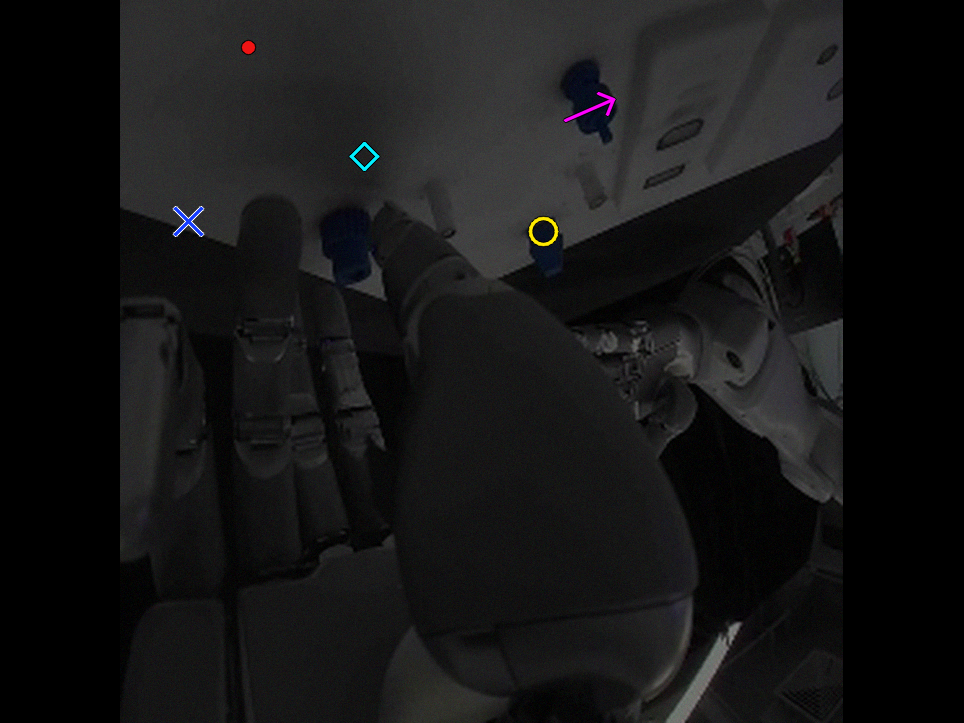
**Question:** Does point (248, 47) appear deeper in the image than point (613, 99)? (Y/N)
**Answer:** N

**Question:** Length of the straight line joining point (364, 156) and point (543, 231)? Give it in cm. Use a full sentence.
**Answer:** A string stretched from point (364, 156) to point (543, 231) would measure 12.2 cm.

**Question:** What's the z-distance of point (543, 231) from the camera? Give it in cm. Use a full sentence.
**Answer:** Point (543, 231) is at a depth of 19.9 cm.

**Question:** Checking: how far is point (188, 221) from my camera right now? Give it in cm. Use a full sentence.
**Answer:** From the look of it, point (188, 221) is 8.8 cm from the camera.

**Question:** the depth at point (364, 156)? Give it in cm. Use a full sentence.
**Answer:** The distance from the camera to point (364, 156) is 10.2 cm.

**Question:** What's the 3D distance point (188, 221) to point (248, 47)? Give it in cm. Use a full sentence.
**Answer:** The straight-line distance between point (188, 221) and point (248, 47) is 6.5 cm.

